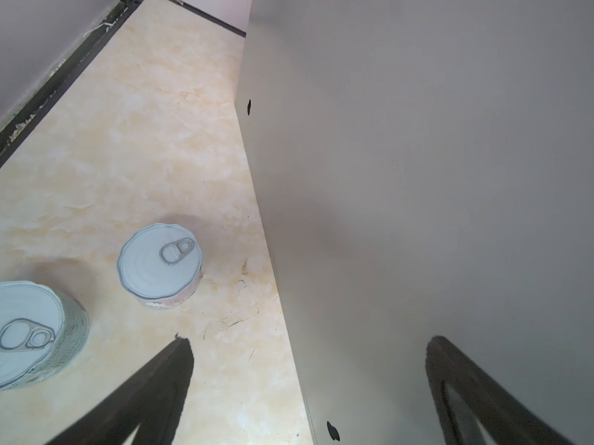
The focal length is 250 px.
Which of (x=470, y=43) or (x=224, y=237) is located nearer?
(x=470, y=43)

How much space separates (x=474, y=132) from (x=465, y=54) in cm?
2.9

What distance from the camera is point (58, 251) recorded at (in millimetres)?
281

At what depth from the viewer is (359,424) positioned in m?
0.200

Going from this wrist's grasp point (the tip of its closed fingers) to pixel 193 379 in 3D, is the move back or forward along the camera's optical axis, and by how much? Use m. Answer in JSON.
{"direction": "forward", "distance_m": 0.183}

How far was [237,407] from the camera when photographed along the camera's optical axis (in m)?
0.284

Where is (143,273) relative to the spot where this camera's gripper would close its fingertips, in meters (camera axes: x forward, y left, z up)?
(0.151, 0.150, 0.002)

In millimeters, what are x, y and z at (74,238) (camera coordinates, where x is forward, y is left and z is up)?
(290, 248, -16)

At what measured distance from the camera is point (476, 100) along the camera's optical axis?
0.305 ft

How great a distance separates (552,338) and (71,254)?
15.31 inches

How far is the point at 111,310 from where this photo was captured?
0.278 meters

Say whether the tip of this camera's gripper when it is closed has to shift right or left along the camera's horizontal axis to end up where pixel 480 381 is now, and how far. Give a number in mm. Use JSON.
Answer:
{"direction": "right", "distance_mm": 48}

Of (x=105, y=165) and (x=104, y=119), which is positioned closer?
(x=105, y=165)

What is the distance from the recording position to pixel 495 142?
0.295 feet

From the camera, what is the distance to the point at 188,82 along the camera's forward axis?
0.425 m

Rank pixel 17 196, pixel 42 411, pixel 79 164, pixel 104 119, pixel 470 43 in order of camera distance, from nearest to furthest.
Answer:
pixel 470 43 → pixel 42 411 → pixel 17 196 → pixel 79 164 → pixel 104 119

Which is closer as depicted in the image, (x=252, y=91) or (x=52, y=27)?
(x=252, y=91)

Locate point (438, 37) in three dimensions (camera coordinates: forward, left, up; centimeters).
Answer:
(10.2, -6.2, 7.6)

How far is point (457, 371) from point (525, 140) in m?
0.076

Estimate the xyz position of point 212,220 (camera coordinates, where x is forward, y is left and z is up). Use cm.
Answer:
(35.1, 11.6, 0.4)

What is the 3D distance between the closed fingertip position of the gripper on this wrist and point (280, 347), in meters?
0.246

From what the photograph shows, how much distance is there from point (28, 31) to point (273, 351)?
524 mm

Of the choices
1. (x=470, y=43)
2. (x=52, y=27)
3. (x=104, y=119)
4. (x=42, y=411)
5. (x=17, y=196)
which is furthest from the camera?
(x=52, y=27)

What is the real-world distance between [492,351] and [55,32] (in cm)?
62.8

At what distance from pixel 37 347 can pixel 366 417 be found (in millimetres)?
257

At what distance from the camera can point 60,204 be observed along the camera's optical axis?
0.297 meters

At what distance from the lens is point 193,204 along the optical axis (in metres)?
0.350
